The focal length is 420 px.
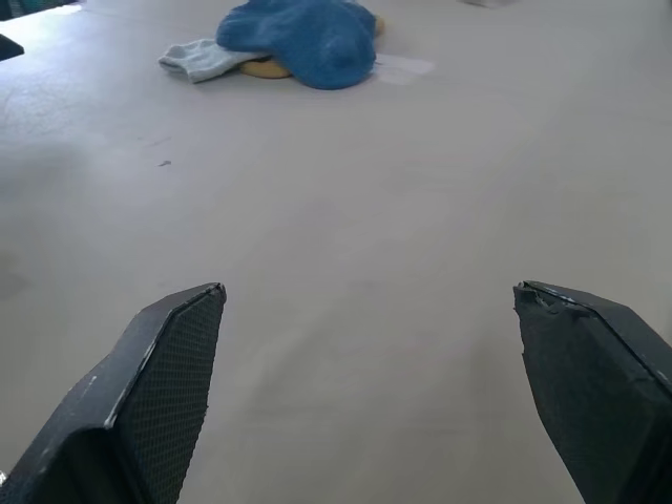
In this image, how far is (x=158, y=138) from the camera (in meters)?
0.322

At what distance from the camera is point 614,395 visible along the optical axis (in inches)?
2.48

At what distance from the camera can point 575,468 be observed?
0.236 feet

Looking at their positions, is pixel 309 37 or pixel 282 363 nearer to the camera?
pixel 282 363

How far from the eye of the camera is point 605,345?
2.60 inches

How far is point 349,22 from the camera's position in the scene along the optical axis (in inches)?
15.02

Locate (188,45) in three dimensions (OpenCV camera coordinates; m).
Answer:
(-0.147, -0.217, 0.430)

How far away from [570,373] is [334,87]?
0.329 m

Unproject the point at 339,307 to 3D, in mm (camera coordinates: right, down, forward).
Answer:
(4, 23, 173)

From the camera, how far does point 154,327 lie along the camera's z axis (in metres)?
0.071

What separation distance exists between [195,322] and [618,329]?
7.7cm

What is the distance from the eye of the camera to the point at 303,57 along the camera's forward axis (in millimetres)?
363

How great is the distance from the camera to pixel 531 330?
0.090 m

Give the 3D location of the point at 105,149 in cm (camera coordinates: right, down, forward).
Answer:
(-17.2, -7.9, 31.6)

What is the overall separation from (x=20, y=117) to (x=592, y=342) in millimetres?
471

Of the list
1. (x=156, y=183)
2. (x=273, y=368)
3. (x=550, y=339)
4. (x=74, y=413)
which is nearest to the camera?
(x=74, y=413)

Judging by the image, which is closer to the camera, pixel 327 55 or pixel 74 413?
pixel 74 413

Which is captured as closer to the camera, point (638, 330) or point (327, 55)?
point (638, 330)

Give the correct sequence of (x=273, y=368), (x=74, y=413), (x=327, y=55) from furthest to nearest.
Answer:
(x=327, y=55) > (x=273, y=368) > (x=74, y=413)

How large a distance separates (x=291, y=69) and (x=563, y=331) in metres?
0.352

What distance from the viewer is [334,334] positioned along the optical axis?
162mm

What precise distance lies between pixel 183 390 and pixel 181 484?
0.053 ft

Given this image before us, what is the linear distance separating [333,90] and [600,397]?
33.7 cm
